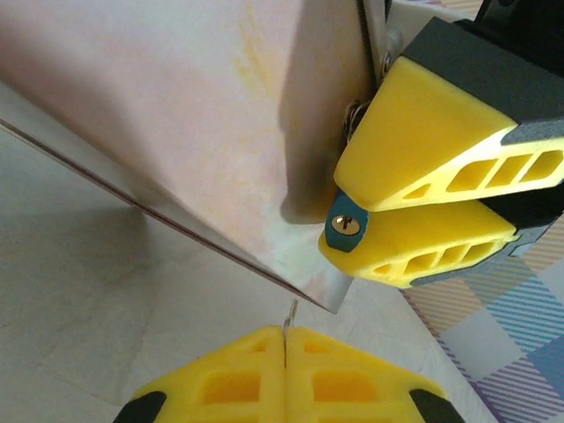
Compute the depth difference, the spot at x=501, y=412 minus the spot at x=539, y=50. Answer in cm. Roughly is fine. About 48 cm.
Depth of the spot at x=243, y=370 from the viewer? Answer in cm. Roughly is fine. About 7 cm.
How far back from the lens is the spot at x=465, y=381? Answer in cm. Roughly is fine. About 55 cm.
From where the camera stands, is the spot at x=405, y=93 or the spot at x=476, y=319 closer? The spot at x=405, y=93.
Give the depth of the spot at x=68, y=290 relative to the camera. Answer in cm. Roughly is fine. About 21 cm.
